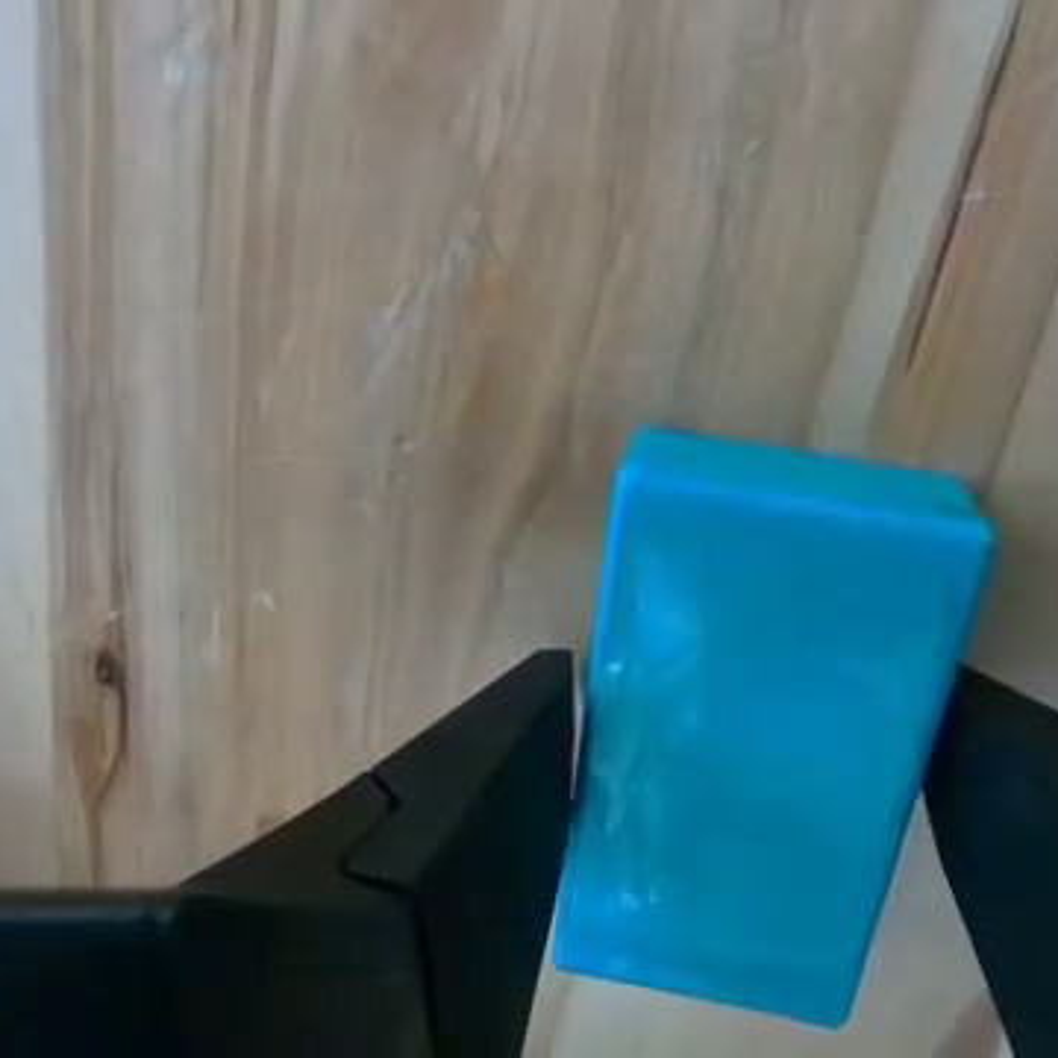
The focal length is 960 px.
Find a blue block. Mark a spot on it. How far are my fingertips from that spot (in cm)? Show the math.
Where the fingertips would meet: at (743, 702), depth ≈ 11.0 cm
Blue block: at (797, 559), depth ≈ 8.7 cm
Forward = object depth - fingertip depth = 8.7 - 11.0 = -2.3 cm
Right of the fingertips ≈ 0.3 cm
Down from the fingertips ≈ -1.7 cm
Total distance = sqrt(forward^2 + right^2 + down^2) = sqrt((-2.3)^2 + 0.3^2 + (-1.7)^2) = 2.9 cm
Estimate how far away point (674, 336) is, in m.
0.096
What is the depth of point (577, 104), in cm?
8.9
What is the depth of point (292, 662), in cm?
11.7
